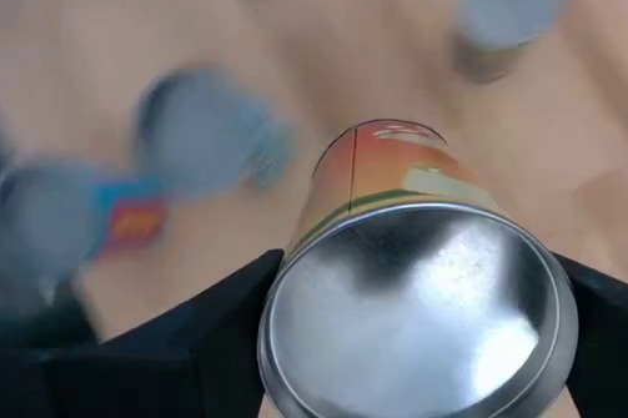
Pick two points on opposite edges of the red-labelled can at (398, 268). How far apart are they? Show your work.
Actual size ≈ 5.5 cm
Endpoints: (279, 268), (562, 268)
Apparent size = 562 - 279 = 283 px
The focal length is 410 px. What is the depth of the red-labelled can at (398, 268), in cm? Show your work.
Distance from the camera = focal length · actual size / apparent size = 410 · 5.5 / 283 = 8.0 cm
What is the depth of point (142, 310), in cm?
27.1
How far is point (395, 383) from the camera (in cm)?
8.3
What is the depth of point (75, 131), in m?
0.273
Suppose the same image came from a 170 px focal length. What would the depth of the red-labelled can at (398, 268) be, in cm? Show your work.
Distance from the camera = focal length · actual size / apparent size = 170 · 5.5 / 283 = 3.3 cm
